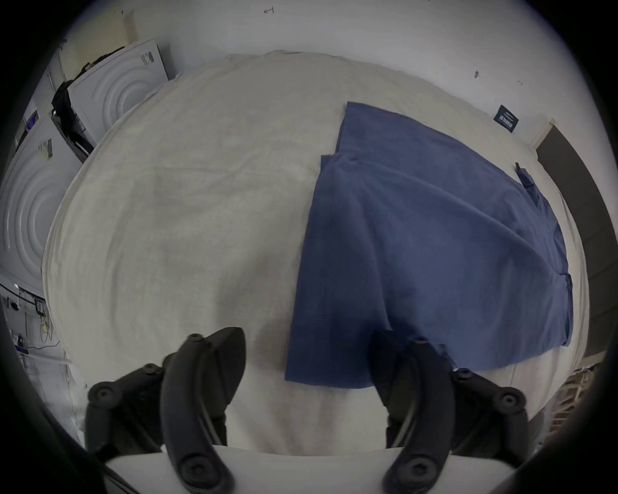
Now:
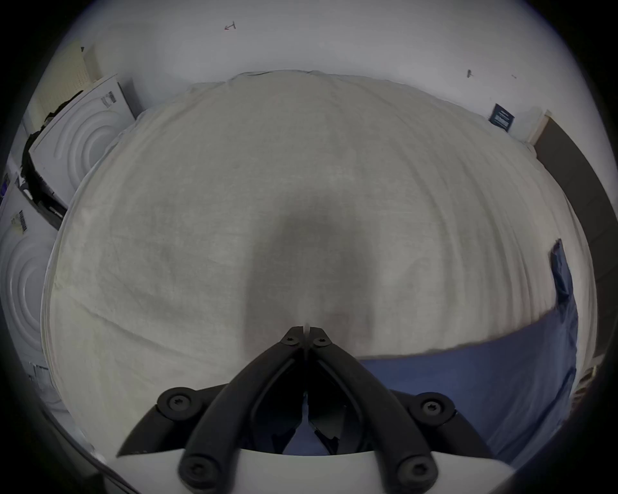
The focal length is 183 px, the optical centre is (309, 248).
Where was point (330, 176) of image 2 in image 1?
[345, 104]
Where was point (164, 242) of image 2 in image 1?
[229, 120]
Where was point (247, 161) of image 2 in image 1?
[291, 93]
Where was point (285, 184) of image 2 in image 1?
[317, 103]
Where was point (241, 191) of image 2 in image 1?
[288, 103]
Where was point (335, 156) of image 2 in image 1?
[349, 97]
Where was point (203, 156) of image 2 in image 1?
[257, 89]
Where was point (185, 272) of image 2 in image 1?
[247, 129]
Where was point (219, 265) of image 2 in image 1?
[273, 126]
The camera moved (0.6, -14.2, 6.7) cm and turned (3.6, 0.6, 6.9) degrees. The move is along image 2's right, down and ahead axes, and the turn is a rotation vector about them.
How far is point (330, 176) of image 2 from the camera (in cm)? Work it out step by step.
Same point in image 1: (345, 104)
Lens distortion: too large to triangulate
Depth by eye: about 16.8 cm
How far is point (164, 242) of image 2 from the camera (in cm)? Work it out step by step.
Same point in image 1: (229, 120)
Lens distortion: too large to triangulate
Depth by eye: about 13.9 cm
